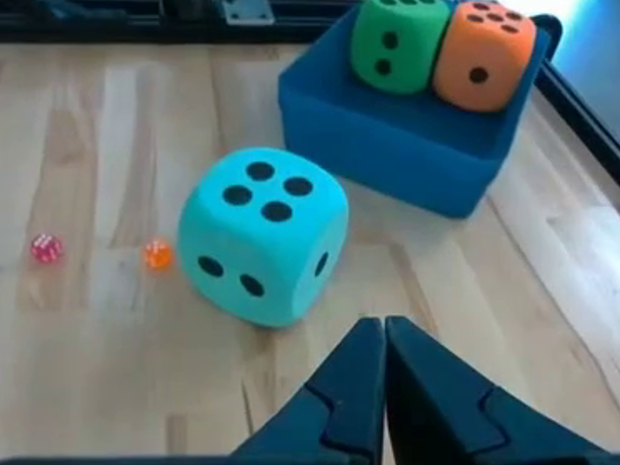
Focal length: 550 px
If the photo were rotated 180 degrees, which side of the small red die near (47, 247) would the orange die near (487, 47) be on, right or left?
left
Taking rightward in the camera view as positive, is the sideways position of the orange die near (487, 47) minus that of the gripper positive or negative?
positive
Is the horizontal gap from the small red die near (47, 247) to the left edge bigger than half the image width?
no
